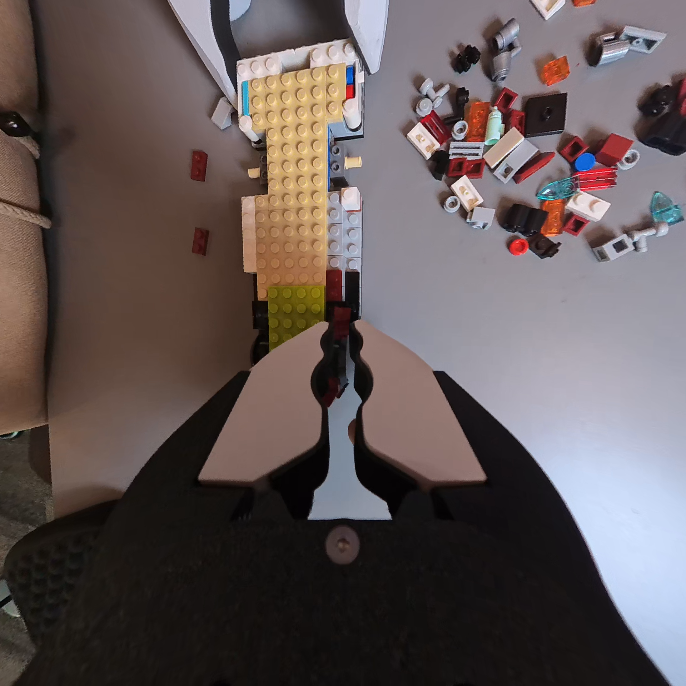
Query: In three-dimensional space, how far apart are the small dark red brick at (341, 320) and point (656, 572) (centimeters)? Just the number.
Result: 21.1
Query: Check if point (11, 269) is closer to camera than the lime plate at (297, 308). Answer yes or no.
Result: No.
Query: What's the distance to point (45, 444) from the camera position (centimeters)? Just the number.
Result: 32.8
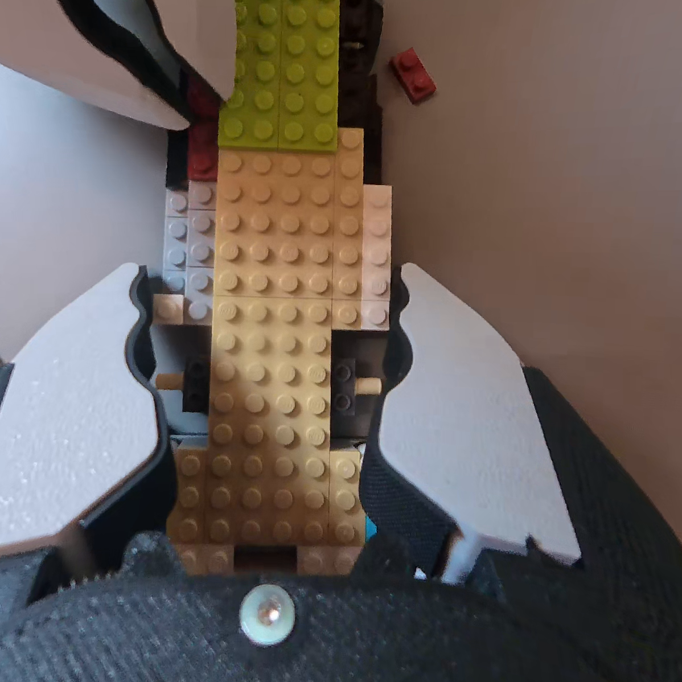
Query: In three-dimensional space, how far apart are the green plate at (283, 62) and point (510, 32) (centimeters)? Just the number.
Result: 8.4
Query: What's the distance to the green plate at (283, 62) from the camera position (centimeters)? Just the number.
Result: 11.8
